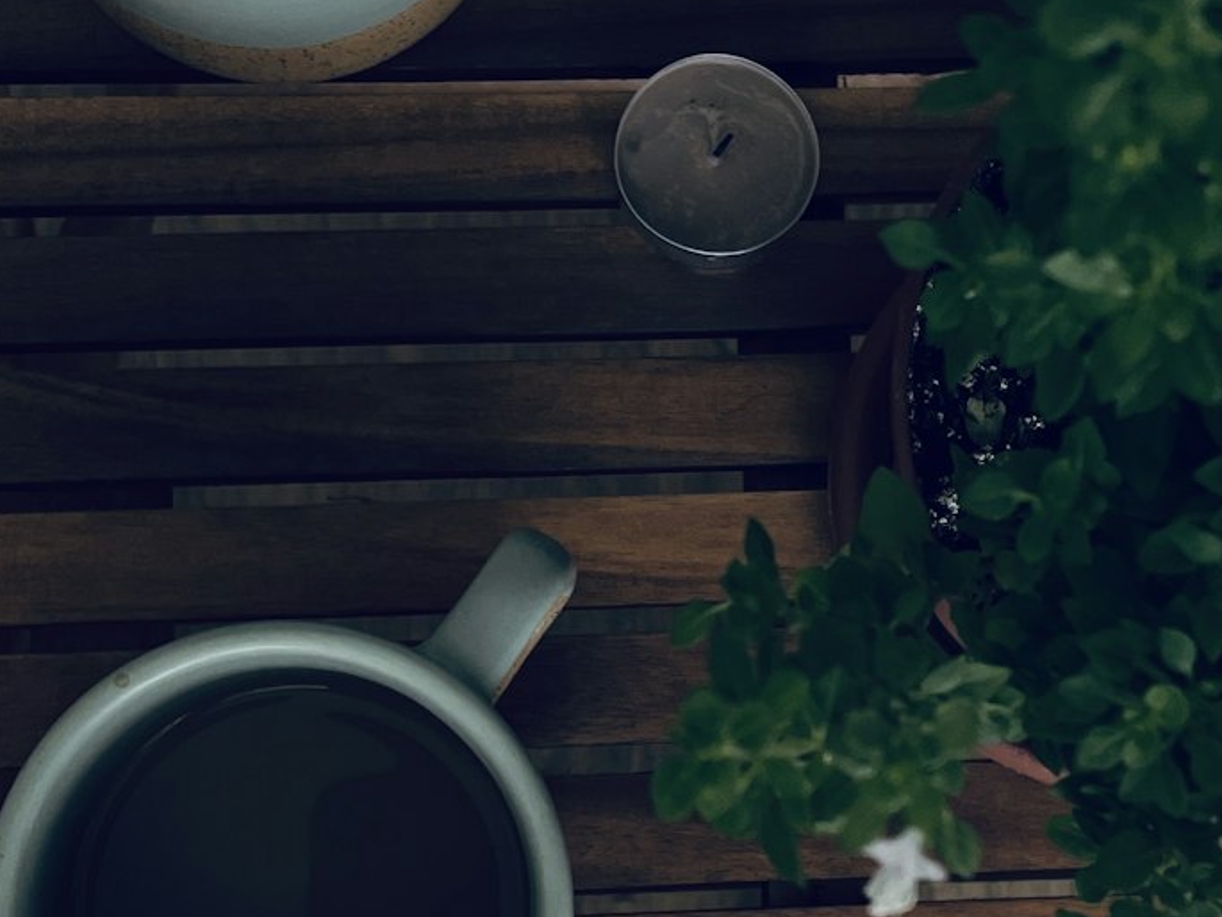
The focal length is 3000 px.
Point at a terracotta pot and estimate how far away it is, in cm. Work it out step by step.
Location: (894, 443)
Opposite edges: (880, 311), (1001, 768)
Size in the image = sqrt((1001 - 880)**2 + (768 - 311)**2) = 473 px
Real size ~ 8.1 cm
Depth = focal length * real size / size in the image = 3000 * 8.1 / 473 = 51.4 cm
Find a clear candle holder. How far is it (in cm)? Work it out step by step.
Location: (716, 161)
Opposite edges: (716, 56), (716, 275)
Size in the image = 275 - 56 = 219 px
Real size ~ 3.9 cm
Depth = focal length * real size / size in the image = 3000 * 3.9 / 219 = 53.4 cm
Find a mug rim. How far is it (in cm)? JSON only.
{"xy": [118, 728], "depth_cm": 45.3}
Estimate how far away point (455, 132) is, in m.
0.545
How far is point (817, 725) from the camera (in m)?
0.400
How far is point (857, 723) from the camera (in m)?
0.396
